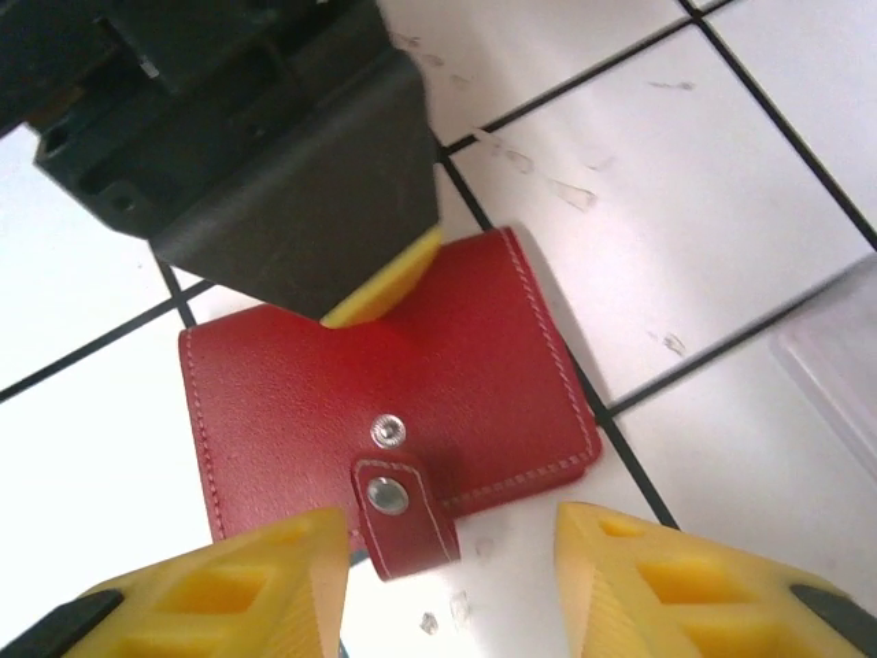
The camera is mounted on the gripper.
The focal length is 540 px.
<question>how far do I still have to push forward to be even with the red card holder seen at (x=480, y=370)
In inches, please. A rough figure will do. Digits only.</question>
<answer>2</answer>
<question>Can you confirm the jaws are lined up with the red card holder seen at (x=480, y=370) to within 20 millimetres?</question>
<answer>Yep</answer>
